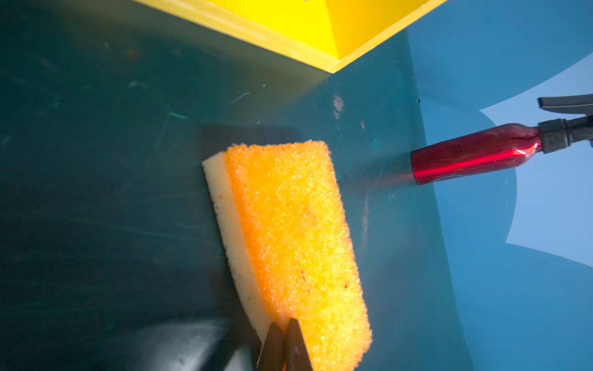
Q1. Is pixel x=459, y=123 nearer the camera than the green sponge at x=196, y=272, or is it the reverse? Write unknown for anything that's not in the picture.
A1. unknown

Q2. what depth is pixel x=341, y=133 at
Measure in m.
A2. 0.186 meters

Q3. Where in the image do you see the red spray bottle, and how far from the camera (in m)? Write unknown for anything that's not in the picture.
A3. x=469, y=154, 0.295 meters

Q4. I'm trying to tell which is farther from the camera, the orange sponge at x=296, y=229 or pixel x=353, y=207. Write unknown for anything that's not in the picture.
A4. pixel x=353, y=207

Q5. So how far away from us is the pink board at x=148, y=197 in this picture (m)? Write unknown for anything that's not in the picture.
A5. unknown

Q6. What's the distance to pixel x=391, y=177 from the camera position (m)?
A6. 0.256 meters

